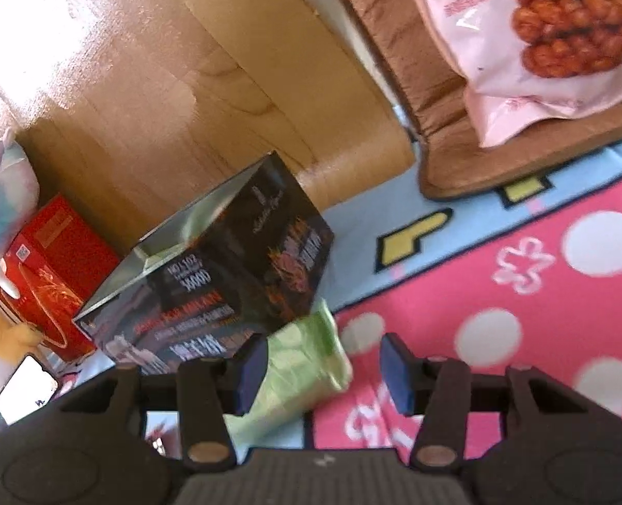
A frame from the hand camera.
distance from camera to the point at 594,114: 0.184 metres
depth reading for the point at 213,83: 0.341 metres
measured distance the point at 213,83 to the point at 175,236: 0.154 metres
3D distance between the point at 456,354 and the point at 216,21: 0.327 metres
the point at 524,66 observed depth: 0.198 metres
